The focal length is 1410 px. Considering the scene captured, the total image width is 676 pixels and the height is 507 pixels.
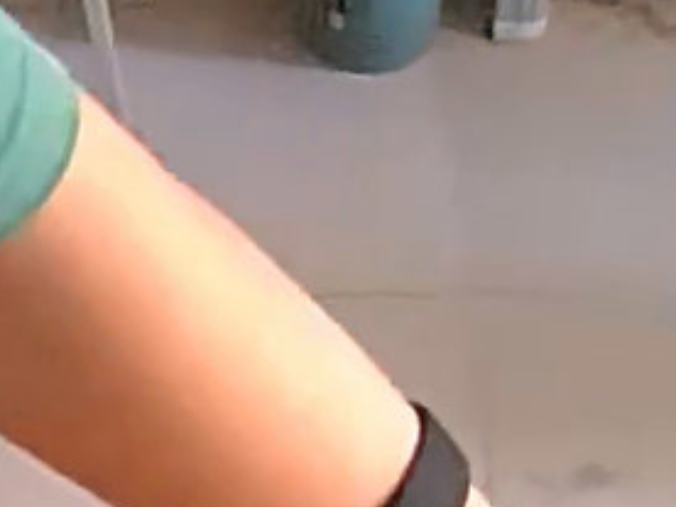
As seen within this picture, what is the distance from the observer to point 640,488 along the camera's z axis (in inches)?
54.70

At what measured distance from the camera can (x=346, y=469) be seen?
382 millimetres

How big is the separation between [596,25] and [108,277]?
167.3cm

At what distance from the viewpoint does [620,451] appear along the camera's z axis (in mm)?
1422

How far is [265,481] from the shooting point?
373 mm

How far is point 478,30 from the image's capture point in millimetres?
1952

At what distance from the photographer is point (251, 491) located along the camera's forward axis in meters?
0.37

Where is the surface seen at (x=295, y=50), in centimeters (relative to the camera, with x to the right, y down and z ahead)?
(-5.8, -27.9, 192.7)

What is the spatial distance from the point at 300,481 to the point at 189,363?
0.05 metres

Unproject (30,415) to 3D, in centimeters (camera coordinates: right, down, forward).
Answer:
(-7.8, 4.1, 36.3)

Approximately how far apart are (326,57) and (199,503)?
1.57 metres

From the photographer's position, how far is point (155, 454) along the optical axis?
1.205 ft

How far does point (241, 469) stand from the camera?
1.212ft

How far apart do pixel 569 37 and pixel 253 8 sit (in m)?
0.44

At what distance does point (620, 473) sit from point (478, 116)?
25.62 inches

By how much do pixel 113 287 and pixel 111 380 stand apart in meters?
0.03

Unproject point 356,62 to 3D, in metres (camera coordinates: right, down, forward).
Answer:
(0.025, -0.259, 1.905)

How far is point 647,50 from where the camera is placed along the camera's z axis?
6.202 ft
